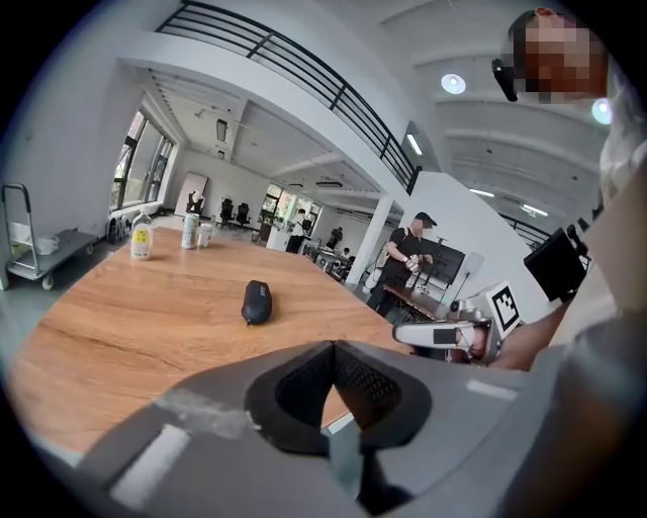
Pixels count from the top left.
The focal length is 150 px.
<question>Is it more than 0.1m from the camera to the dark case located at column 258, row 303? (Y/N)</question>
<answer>Y.</answer>
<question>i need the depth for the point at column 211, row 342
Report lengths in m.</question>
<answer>0.20</answer>
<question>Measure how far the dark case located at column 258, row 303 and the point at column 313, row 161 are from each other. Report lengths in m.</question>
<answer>3.58</answer>
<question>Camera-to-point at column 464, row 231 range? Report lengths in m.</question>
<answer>2.47</answer>
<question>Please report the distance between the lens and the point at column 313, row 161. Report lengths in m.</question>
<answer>3.03</answer>
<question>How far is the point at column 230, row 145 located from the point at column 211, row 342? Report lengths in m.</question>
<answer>4.77</answer>
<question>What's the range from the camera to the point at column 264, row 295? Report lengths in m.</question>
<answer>0.34</answer>
